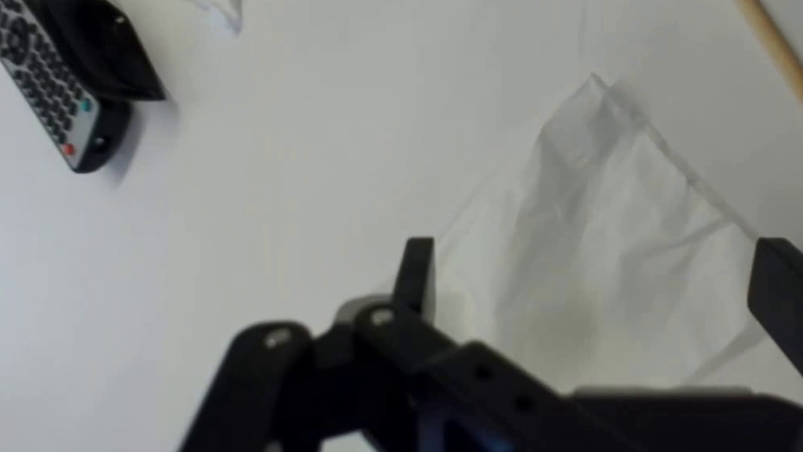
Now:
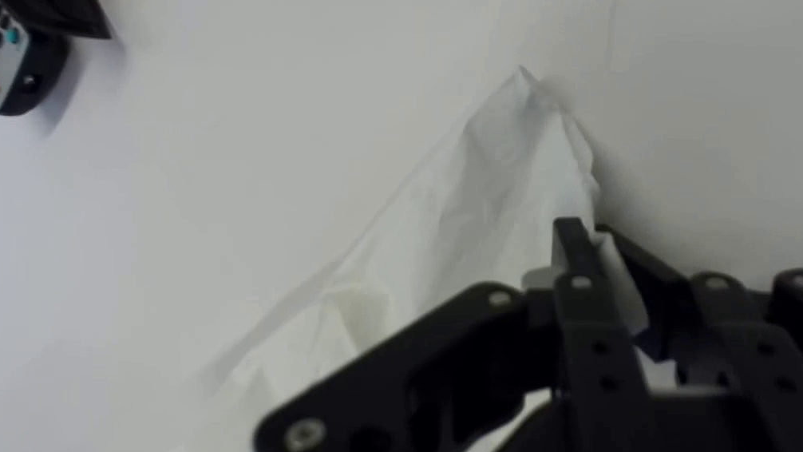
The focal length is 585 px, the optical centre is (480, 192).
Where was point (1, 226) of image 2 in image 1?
[81, 270]
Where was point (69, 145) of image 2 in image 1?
[136, 195]
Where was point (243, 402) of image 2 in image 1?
hidden
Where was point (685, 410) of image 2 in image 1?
on the gripper
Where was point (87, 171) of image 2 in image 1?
[151, 216]
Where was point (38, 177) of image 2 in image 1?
[111, 225]
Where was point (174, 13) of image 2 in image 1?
[217, 73]
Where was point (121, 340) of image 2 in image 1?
[188, 363]
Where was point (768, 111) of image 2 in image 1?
[719, 113]
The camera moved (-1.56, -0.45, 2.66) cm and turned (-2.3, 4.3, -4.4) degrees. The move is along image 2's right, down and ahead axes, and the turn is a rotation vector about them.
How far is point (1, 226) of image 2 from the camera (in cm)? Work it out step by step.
In image 1: (81, 270)
Lens distortion: small
With the camera's turn undone = (81, 270) rotated by (2.3, -4.3, 4.4) degrees = (10, 216)
Shift in y = 216 − 226 = -10 px
Pixels from centre = 216 − 192 = 24 px
Depth = (focal length × move down − pixels from centre × move ahead) / shift = (585 × (-0.45) − 24 × 2.66) / (-10) = (-263.25 − 63.84) / (-10) = -327.09 / (-10) = 32.7 cm
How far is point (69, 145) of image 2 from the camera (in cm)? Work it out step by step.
In image 1: (136, 195)
Lens distortion: small
With the camera's turn undone = (136, 195) rotated by (2.3, -4.3, 4.4) degrees = (75, 142)
Shift in x = 75 − 69 = 6 px, too small to triangulate
Depth by eye ≈ 30.1 cm
